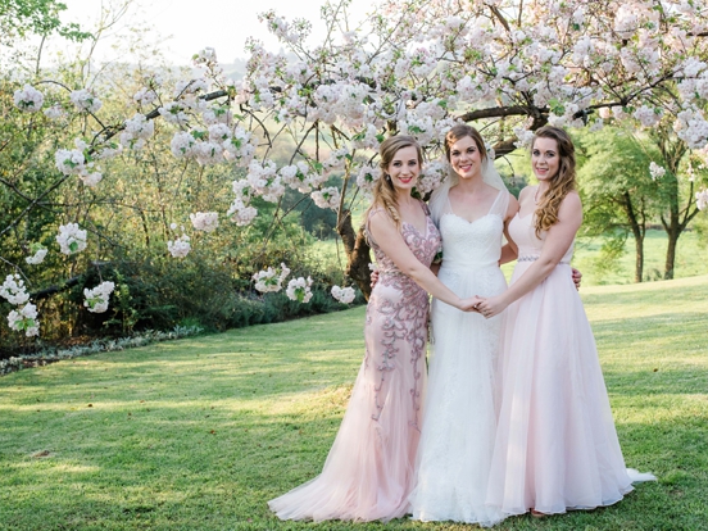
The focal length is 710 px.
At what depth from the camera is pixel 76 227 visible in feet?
12.8

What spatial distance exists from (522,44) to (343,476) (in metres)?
2.73

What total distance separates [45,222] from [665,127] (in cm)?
828

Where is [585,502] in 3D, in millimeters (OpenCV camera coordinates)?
(1064, 1087, 3270)

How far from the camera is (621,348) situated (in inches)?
338

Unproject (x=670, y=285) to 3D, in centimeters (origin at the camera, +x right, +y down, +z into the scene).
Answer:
(678, 43, 1528)

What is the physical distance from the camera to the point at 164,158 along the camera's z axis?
44.2 feet

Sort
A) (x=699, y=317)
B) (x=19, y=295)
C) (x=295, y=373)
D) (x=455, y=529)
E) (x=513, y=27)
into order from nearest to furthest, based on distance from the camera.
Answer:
(x=455, y=529)
(x=19, y=295)
(x=513, y=27)
(x=295, y=373)
(x=699, y=317)

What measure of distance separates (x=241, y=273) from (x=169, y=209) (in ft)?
9.93

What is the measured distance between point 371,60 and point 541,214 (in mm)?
1748

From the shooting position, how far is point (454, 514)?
128 inches

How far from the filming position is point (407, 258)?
3.53 metres

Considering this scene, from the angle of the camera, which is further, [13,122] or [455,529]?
[13,122]

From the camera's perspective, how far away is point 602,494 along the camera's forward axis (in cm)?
337

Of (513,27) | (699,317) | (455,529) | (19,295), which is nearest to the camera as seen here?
(455,529)

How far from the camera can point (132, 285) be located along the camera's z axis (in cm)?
1154

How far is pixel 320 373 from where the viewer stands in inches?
321

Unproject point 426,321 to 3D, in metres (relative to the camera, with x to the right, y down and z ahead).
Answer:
(0.38, 0.29, 3.73)

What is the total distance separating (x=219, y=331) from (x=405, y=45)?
8.18 m

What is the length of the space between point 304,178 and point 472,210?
0.90 m

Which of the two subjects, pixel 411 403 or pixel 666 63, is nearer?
pixel 411 403

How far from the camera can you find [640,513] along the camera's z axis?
332cm

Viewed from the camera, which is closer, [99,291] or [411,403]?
[411,403]
